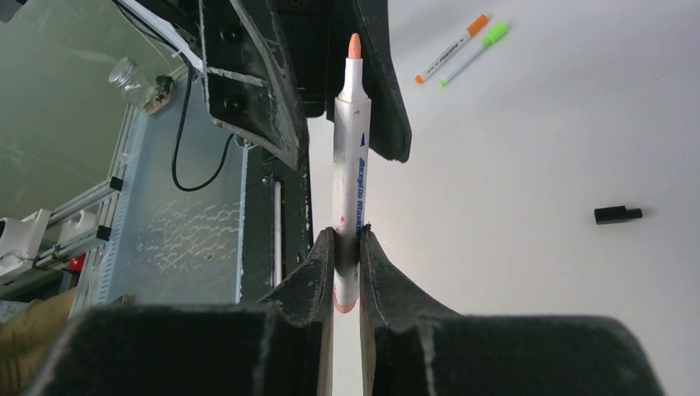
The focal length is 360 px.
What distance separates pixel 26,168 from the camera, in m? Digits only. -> 1.430
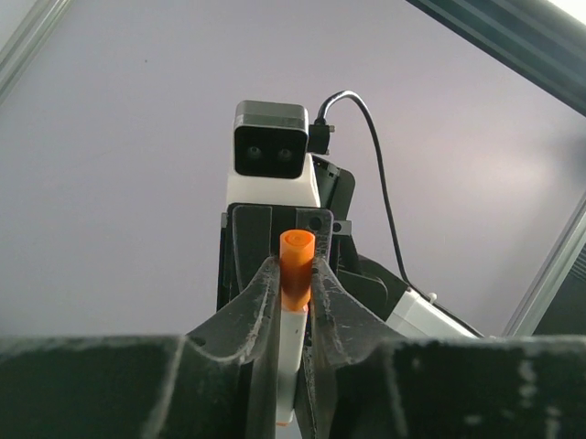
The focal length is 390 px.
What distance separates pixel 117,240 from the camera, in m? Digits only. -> 0.711
